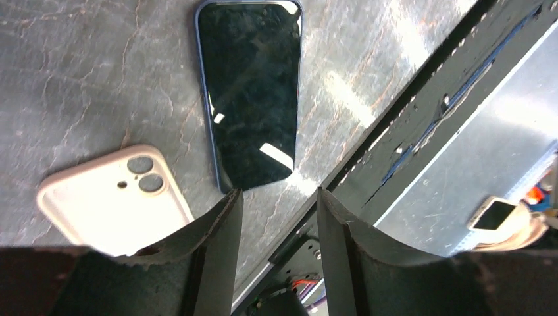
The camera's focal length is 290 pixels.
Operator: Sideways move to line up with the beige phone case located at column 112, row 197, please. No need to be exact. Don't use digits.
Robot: One hundred seventeen millimetres to the left.
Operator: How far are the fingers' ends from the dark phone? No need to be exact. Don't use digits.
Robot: Eighty-eight millimetres.
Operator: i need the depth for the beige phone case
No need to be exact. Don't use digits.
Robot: One hundred ninety-six millimetres.
